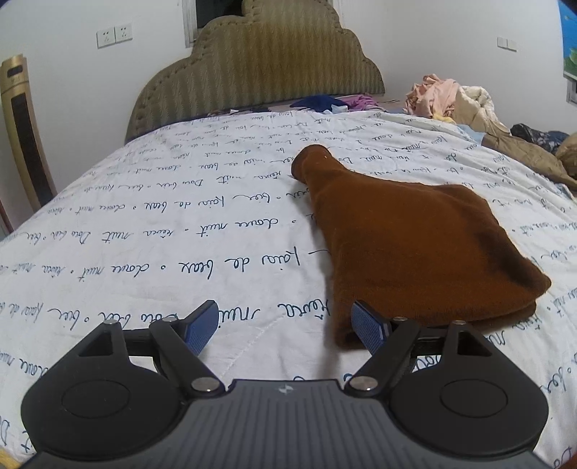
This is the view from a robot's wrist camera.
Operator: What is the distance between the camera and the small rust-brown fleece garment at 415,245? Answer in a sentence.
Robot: Seen from the camera, the small rust-brown fleece garment at 415,245 lies at a depth of 210 mm.
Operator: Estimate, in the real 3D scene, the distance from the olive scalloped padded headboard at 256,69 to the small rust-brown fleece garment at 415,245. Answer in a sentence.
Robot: Going straight from the olive scalloped padded headboard at 256,69 to the small rust-brown fleece garment at 415,245 covers 1462 mm.
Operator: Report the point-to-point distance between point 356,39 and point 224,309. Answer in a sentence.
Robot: In the real scene, point 356,39 and point 224,309 are separated by 2260 mm, point to point.
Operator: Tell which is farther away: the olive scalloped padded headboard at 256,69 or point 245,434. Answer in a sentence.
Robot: Of the olive scalloped padded headboard at 256,69 and point 245,434, the one with the larger depth is the olive scalloped padded headboard at 256,69.
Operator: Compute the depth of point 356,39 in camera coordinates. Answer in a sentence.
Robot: Point 356,39 appears at a camera distance of 1643 mm.
